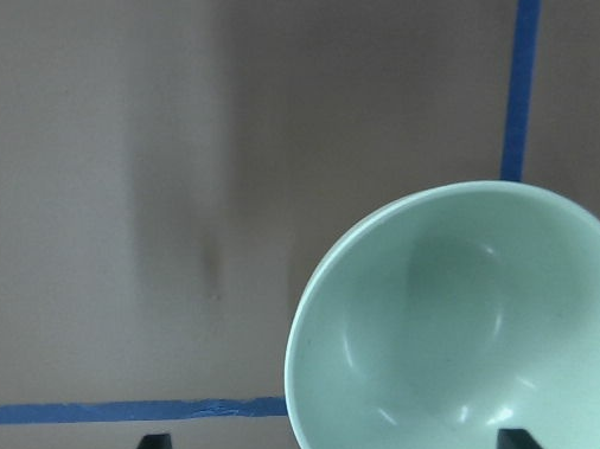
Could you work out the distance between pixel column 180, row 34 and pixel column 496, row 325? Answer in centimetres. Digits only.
16.8
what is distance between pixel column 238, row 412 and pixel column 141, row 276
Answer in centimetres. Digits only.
7.1
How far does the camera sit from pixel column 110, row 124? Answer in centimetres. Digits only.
20.6
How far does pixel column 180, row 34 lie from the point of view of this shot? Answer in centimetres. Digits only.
20.2
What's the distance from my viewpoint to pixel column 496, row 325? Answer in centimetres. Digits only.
22.7
